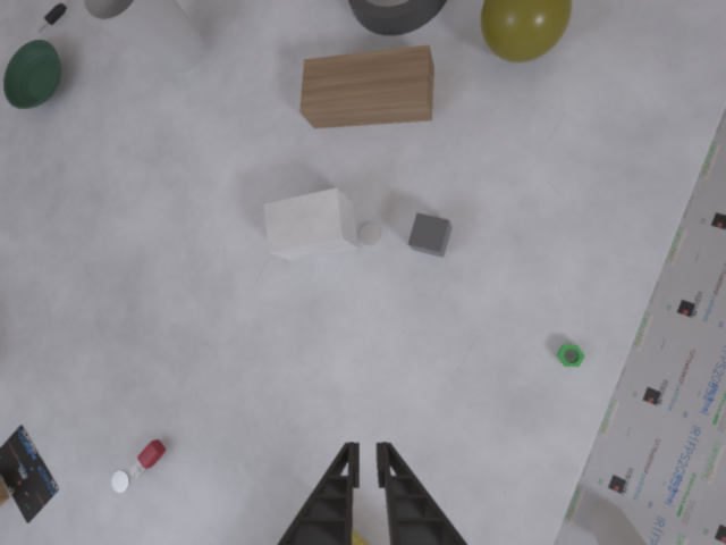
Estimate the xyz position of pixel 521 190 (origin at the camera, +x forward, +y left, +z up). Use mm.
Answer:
(356, -129, 67)

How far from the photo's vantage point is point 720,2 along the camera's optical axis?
332mm

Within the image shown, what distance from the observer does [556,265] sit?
13.46 inches

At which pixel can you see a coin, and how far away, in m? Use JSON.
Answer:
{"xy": [120, 480], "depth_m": 0.426}

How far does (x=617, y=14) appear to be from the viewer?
0.352 meters

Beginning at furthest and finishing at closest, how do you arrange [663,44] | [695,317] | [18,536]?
[695,317]
[18,536]
[663,44]

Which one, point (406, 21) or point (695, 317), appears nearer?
point (406, 21)

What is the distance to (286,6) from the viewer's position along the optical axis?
1.453ft

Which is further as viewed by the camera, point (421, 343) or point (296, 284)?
point (296, 284)

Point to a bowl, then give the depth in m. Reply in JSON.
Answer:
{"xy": [32, 75], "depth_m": 0.529}

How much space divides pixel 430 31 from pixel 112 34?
0.370 meters

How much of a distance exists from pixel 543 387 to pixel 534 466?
0.058 m

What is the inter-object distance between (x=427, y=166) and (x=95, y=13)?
1.081 ft

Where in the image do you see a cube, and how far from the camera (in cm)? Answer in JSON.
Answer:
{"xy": [430, 234], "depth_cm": 34.5}

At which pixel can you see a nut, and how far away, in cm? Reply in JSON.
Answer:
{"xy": [576, 350], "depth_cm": 32.3}

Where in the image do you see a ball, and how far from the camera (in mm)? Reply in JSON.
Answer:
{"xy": [523, 27], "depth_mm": 317}

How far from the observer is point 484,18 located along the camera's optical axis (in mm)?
334

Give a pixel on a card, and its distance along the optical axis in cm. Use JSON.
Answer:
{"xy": [26, 475], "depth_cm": 46.0}

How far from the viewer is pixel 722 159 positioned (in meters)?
1.115

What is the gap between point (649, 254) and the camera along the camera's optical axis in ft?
1.065

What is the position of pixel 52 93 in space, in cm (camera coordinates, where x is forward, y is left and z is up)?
(50.5, 35.7, 20.6)

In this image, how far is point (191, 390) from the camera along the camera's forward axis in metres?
0.419
